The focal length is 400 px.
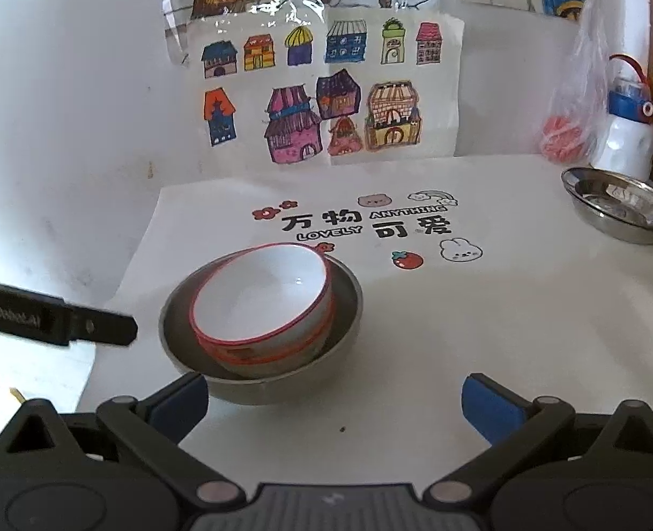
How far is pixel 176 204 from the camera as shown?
1.612 feet

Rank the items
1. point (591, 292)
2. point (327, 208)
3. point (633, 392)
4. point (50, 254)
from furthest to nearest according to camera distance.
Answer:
point (50, 254)
point (327, 208)
point (591, 292)
point (633, 392)

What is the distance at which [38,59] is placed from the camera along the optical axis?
404 mm

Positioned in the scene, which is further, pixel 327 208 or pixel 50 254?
pixel 50 254

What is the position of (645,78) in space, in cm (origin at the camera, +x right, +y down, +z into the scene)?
(50.1, -30.4, 42.2)

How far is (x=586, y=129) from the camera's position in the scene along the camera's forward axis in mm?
465

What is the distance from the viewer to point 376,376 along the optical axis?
242 millimetres

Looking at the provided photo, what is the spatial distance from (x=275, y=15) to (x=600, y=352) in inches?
19.96

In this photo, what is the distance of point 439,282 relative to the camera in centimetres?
31.8

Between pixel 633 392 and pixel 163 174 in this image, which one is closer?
pixel 633 392

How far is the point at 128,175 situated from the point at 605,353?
0.610 metres

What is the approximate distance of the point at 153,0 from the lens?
0.396 meters

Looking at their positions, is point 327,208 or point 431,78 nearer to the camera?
point 327,208

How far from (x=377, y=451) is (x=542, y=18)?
24.35 inches

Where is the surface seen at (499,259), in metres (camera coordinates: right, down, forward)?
(0.157, -0.007, 0.337)

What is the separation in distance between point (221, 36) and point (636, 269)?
549 mm

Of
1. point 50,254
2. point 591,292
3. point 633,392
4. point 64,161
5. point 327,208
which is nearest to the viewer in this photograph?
point 633,392

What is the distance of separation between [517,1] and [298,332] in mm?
566

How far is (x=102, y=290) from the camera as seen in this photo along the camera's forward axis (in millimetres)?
627

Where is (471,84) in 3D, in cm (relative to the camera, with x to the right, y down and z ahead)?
(20.9, -26.6, 50.9)

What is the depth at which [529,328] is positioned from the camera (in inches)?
10.26

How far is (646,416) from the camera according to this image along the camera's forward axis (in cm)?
6.3

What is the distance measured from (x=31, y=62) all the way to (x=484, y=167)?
2.256 feet
